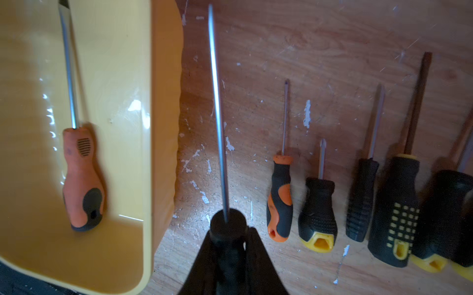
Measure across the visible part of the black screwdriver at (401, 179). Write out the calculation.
True size ≈ 19.0 cm
Edge pixels: (387, 263), (424, 53)
Size in pixels = sqrt((424 - 387)^2 + (263 - 53)^2) = 213 px
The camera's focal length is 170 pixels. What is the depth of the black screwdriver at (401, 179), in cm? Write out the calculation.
Depth = focal length * true size / size in pixels = 170 * 19.0 / 213 = 15.2 cm
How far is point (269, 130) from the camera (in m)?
0.183
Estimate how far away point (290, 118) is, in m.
0.180
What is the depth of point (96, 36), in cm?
14.1
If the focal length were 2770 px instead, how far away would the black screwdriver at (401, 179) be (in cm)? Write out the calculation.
Depth = focal length * true size / size in pixels = 2770 * 19.0 / 213 = 247.1 cm
